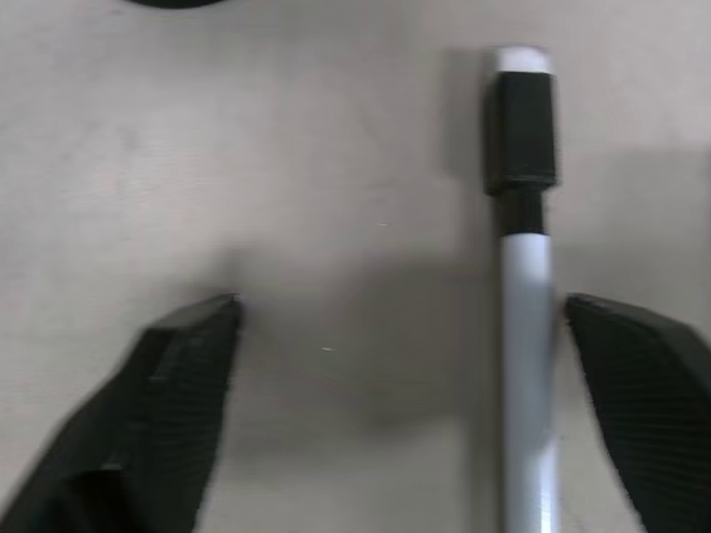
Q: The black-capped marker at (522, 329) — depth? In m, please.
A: The camera is 0.095m from the black-capped marker at (522, 329).
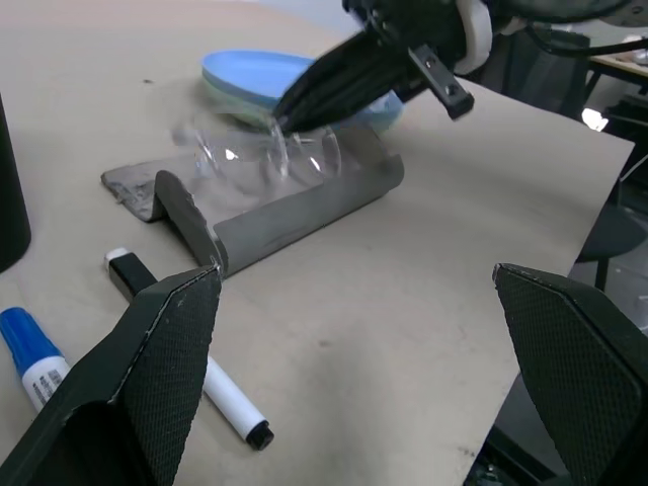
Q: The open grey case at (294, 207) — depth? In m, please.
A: The camera is 0.196m from the open grey case at (294, 207).
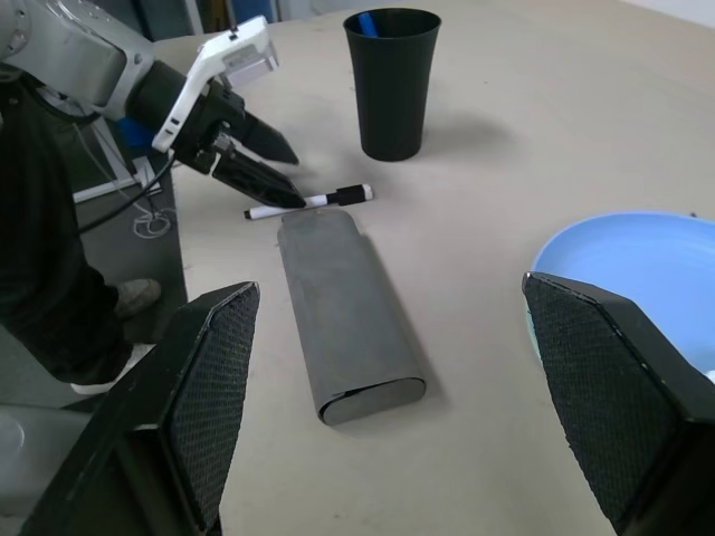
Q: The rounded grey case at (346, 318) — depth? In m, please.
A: The camera is 0.265m from the rounded grey case at (346, 318).
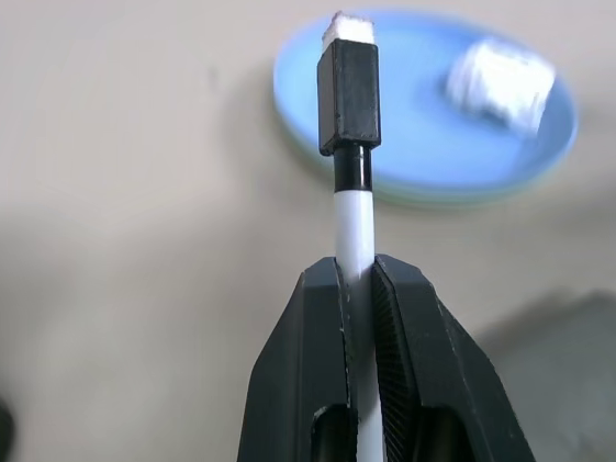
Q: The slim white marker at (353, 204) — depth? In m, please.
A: The camera is 0.102m from the slim white marker at (353, 204).
